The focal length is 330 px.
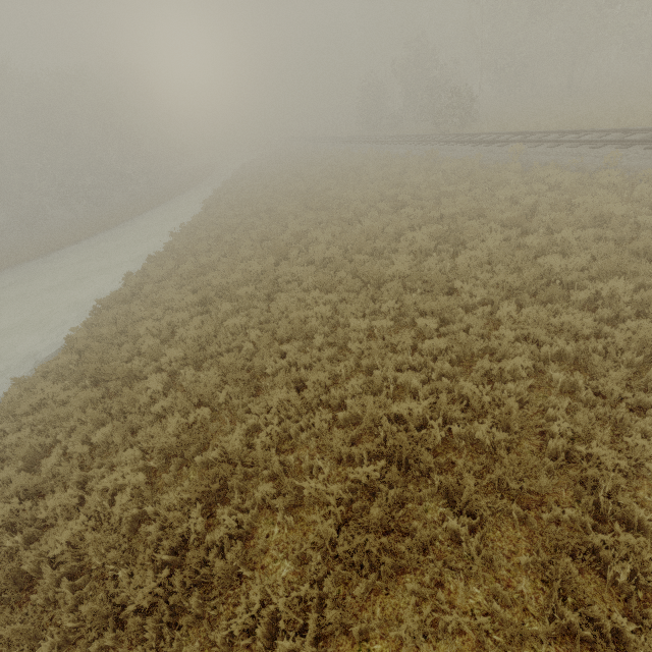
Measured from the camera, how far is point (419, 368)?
6695 millimetres

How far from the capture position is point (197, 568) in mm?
4438

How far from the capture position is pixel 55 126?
3419cm

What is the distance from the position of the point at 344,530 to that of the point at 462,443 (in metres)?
2.20

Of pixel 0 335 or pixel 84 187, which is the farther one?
pixel 84 187

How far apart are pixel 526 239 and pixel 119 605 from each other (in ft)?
38.0

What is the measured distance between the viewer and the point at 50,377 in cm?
1008

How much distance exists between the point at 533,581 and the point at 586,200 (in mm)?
10913

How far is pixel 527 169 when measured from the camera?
48.1 feet

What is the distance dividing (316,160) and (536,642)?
34.1 metres

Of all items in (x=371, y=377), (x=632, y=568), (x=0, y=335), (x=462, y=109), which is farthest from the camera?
(x=462, y=109)

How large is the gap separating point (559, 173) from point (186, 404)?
15.3 m

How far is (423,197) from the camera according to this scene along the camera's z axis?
14.9 metres

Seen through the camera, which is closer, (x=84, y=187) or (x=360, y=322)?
(x=360, y=322)

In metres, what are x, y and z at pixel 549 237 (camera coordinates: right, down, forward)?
(6.15, -2.42, 8.97)

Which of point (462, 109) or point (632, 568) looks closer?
point (632, 568)

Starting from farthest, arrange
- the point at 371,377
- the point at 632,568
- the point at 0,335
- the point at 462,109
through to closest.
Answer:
the point at 462,109 > the point at 0,335 > the point at 371,377 > the point at 632,568

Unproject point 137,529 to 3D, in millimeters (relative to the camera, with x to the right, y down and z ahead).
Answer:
(-3204, 3446, 5527)

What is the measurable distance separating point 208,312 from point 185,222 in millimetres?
18728

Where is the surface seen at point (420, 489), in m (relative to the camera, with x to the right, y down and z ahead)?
(1.42, 2.46, 4.91)

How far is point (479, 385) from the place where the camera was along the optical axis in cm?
549

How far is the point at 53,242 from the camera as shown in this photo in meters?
30.5
